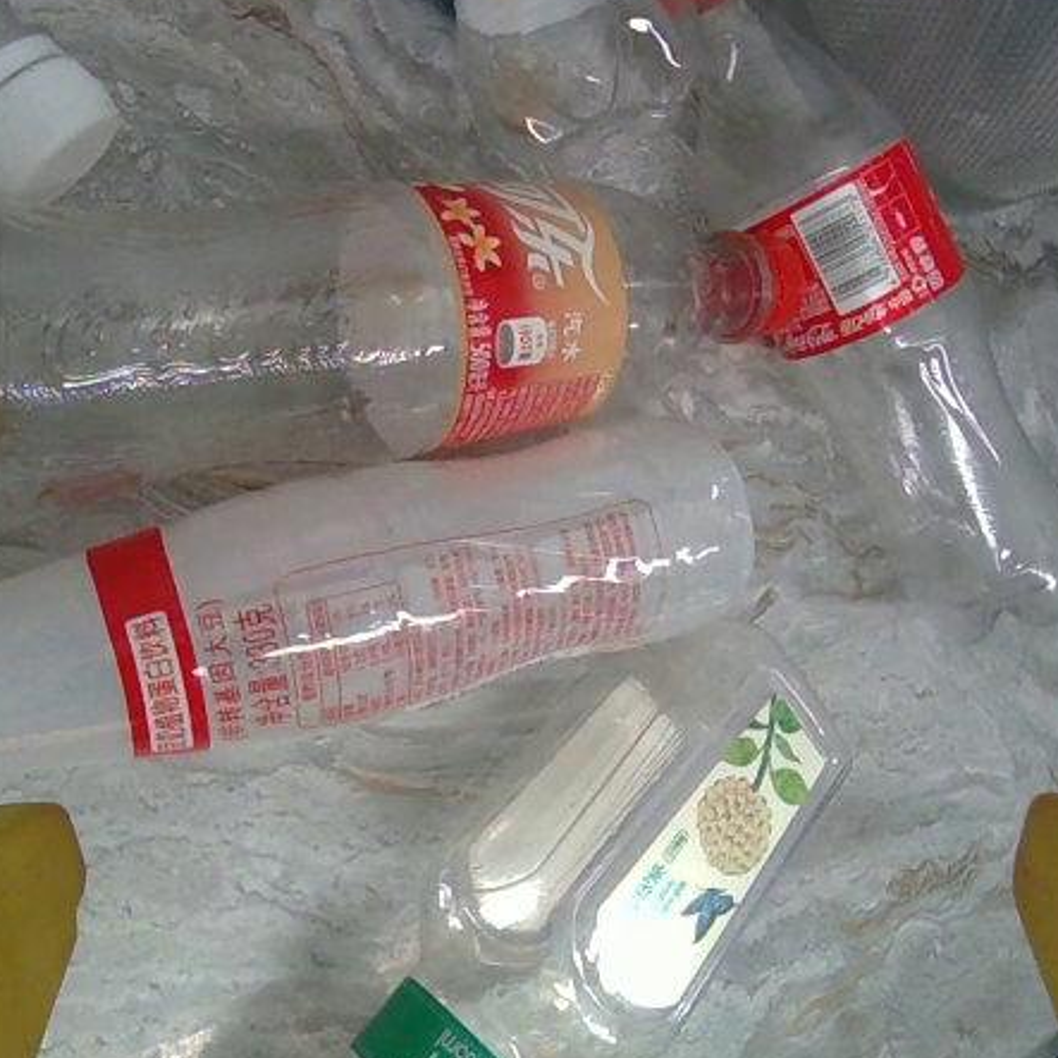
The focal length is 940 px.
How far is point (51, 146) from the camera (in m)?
0.175
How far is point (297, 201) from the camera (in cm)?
19.1
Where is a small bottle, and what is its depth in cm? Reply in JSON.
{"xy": [617, 868], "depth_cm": 20.4}
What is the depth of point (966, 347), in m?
0.286
